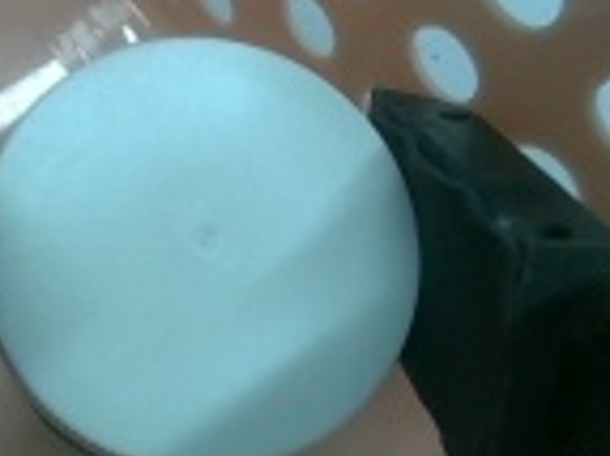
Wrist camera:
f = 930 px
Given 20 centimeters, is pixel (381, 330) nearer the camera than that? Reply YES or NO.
YES
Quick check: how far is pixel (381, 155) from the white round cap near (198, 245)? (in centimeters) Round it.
2 centimeters
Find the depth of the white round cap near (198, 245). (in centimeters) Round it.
8 centimeters
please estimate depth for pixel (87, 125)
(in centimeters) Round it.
9 centimeters
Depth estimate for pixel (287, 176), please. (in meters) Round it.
0.09 meters
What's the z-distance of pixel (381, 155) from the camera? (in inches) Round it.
4 inches
